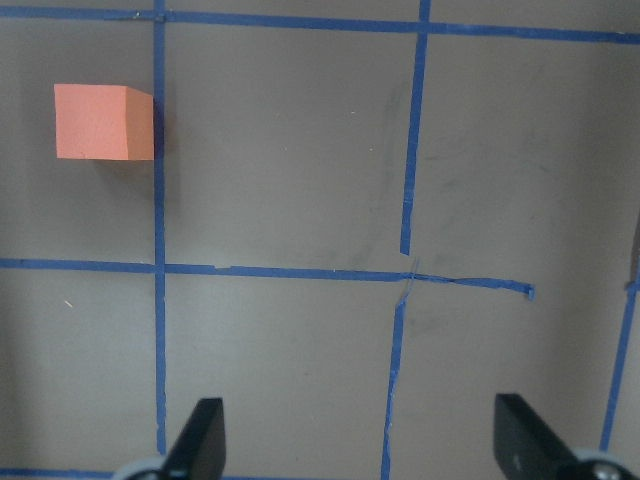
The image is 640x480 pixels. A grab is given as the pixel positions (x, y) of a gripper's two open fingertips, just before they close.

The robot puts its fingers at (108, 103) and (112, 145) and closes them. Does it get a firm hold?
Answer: No

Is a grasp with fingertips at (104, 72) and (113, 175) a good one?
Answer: Yes

